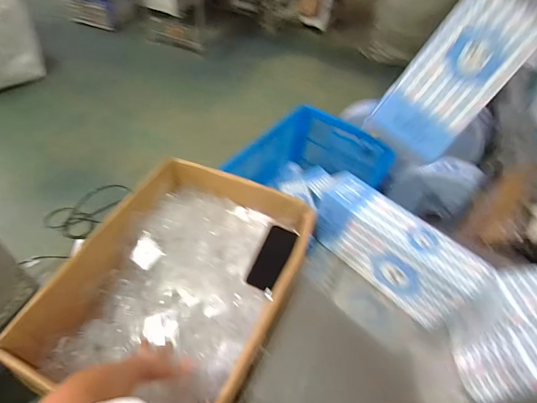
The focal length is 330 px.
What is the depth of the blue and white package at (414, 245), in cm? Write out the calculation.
Edges: (321, 194), (465, 303)
True size ~ 37.6 cm
Size in pixels = sqrt((465 - 321)**2 + (303 - 194)**2) = 181 px
Depth = focal length * true size / size in pixels = 330 * 37.6 / 181 = 68.6 cm
